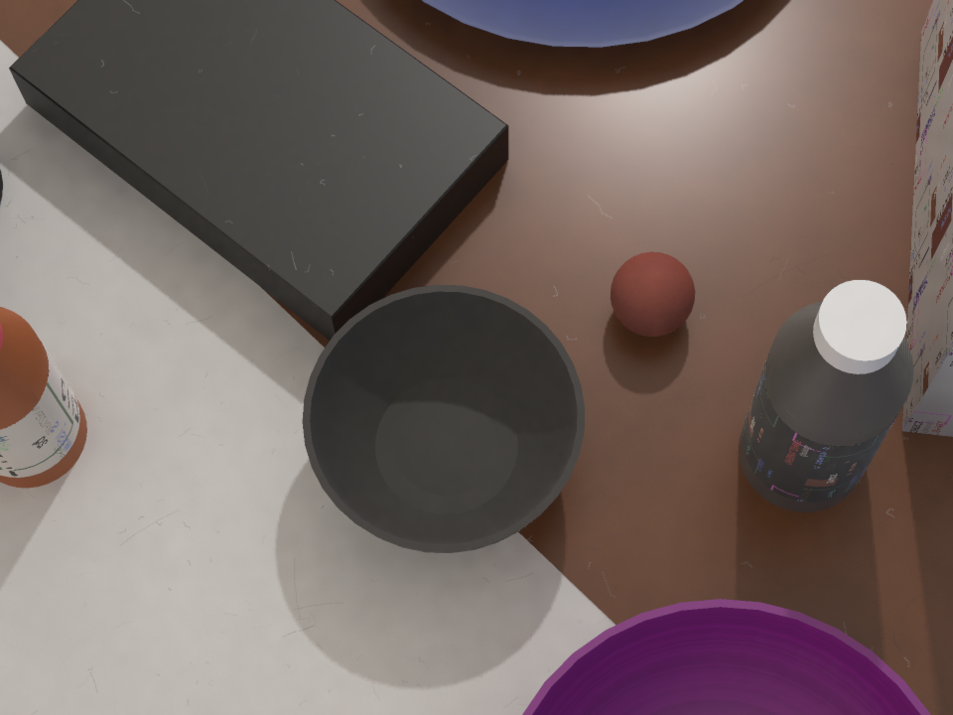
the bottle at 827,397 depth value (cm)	68
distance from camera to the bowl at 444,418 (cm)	79
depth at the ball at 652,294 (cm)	78
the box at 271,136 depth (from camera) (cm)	81
